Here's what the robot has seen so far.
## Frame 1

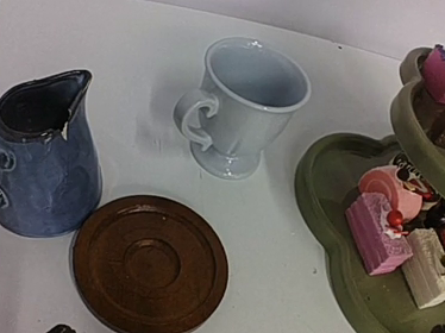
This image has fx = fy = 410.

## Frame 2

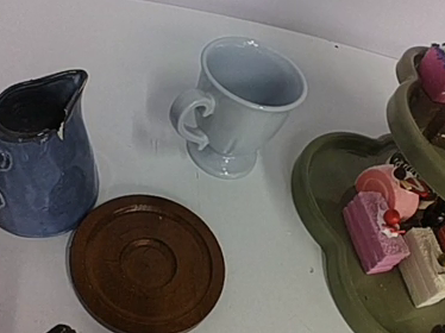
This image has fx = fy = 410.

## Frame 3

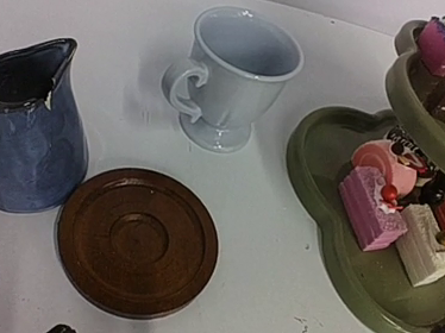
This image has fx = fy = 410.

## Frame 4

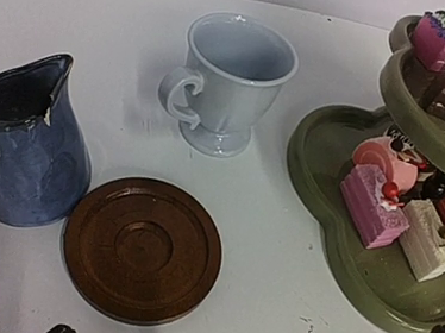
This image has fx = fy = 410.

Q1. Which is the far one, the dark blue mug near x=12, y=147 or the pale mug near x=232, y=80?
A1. The pale mug

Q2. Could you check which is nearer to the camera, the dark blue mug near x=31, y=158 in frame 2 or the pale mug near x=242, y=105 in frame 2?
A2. The dark blue mug

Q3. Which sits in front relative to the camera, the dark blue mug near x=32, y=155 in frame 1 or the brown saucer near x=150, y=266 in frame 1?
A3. The dark blue mug

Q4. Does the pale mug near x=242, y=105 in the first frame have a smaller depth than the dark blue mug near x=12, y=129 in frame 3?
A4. No

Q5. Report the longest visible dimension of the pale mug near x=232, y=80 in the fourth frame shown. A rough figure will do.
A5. 12cm

